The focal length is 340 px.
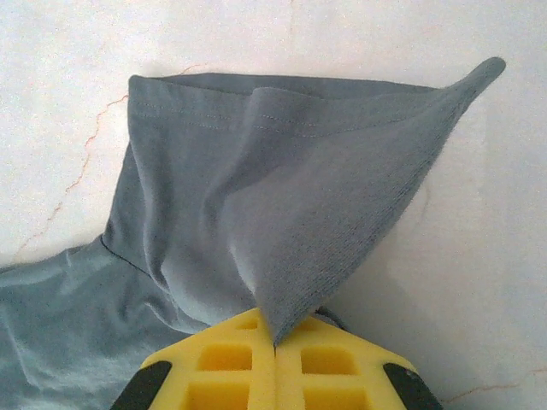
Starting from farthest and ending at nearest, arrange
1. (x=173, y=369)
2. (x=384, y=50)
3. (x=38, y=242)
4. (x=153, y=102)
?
(x=38, y=242), (x=153, y=102), (x=384, y=50), (x=173, y=369)

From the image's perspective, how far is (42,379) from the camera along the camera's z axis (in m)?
0.241

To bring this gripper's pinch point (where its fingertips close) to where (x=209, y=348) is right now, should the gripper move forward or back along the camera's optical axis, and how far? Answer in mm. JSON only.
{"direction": "back", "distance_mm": 23}

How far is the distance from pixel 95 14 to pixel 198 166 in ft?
0.390

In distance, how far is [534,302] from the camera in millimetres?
174

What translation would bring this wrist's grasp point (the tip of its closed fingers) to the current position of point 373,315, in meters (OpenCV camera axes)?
(0.058, 0.031, 0.100)

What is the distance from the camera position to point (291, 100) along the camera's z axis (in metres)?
0.179

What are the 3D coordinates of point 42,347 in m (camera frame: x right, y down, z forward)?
(-0.163, 0.101, 0.237)

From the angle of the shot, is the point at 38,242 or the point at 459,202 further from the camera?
the point at 38,242

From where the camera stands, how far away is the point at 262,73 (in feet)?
0.626

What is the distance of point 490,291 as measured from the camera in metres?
0.178

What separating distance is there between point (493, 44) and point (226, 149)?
146 millimetres

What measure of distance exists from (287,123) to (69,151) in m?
0.153

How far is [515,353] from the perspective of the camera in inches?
7.05

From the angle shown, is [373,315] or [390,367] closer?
[390,367]

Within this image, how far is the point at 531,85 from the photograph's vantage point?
162 millimetres

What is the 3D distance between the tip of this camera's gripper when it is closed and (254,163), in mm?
108

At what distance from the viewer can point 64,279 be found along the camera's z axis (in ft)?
0.766

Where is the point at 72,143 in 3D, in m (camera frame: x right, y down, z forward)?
(-0.135, -0.042, 0.225)

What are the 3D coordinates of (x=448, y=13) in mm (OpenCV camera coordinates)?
(88, -96, 166)

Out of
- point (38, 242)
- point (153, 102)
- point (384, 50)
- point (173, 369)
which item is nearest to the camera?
point (173, 369)

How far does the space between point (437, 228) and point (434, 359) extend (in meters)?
0.076

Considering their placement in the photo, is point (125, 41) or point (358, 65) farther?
point (125, 41)

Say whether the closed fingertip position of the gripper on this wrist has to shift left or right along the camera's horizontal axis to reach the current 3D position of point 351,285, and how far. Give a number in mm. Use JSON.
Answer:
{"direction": "right", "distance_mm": 45}

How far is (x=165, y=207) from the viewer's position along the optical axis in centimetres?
20.4

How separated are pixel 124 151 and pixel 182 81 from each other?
0.060 m

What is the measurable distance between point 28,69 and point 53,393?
23.0 centimetres
